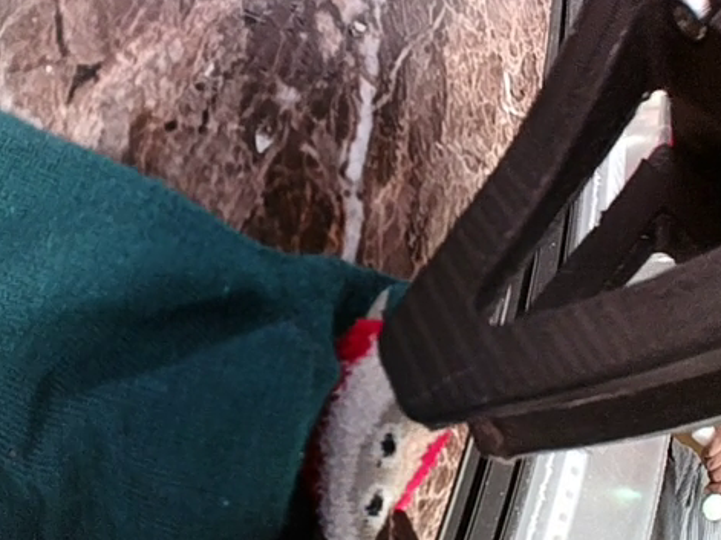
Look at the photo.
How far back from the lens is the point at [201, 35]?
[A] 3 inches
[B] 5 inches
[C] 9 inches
[A] 3 inches
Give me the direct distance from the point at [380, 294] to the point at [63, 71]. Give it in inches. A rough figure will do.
3 inches
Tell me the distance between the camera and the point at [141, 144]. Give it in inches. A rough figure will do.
3 inches
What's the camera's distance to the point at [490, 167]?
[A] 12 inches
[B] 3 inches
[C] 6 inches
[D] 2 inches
[C] 6 inches
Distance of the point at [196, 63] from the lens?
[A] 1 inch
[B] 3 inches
[B] 3 inches
